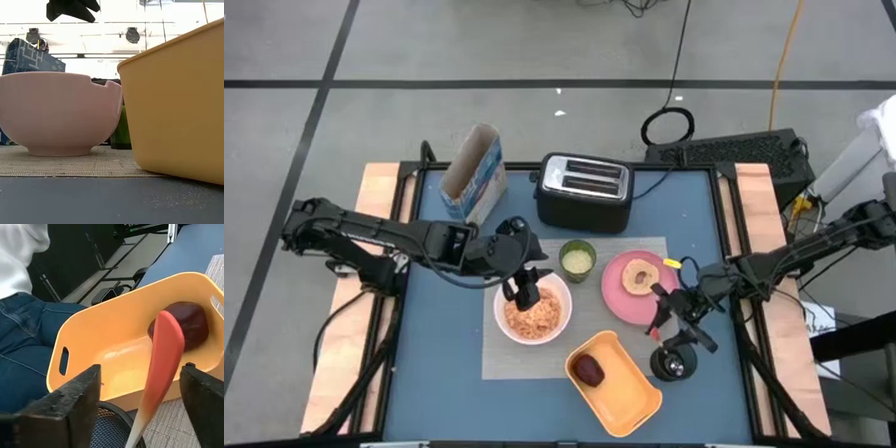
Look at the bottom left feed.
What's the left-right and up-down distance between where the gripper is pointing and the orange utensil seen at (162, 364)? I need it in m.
0.01 to the right, 0.02 up
